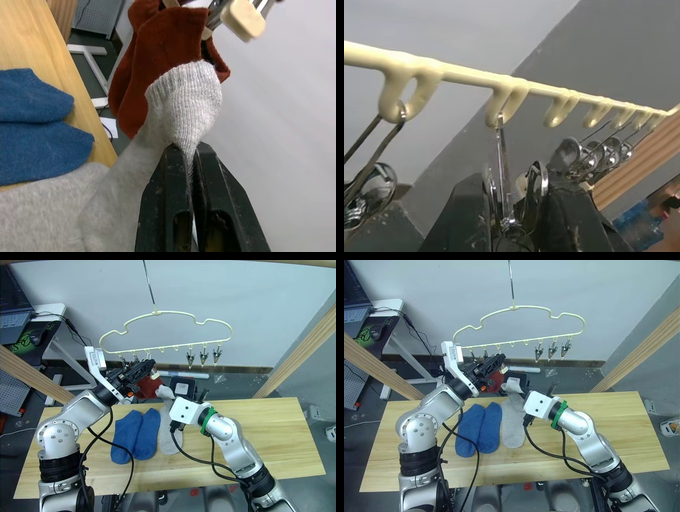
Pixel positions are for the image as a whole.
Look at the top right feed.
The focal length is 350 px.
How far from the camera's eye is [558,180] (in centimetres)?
9.1

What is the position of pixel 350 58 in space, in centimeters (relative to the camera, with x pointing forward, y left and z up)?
(6.6, 3.2, 1.3)

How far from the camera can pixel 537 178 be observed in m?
0.091

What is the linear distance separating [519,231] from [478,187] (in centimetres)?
1.6

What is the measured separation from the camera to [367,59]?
0.069 meters

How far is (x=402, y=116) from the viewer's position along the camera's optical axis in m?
0.089

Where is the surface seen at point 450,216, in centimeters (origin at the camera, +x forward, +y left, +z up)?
(7.3, 1.4, -2.0)

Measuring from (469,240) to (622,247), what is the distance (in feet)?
0.100

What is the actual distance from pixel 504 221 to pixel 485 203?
13 mm

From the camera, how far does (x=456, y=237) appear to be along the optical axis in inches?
2.60

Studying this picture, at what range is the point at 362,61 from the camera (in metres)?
0.068

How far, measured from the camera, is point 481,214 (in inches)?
2.86

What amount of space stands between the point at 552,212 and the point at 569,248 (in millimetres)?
14

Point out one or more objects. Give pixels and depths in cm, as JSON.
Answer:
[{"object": "silver clip", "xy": [512, 250], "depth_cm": 9.0}]

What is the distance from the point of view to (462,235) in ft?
0.219
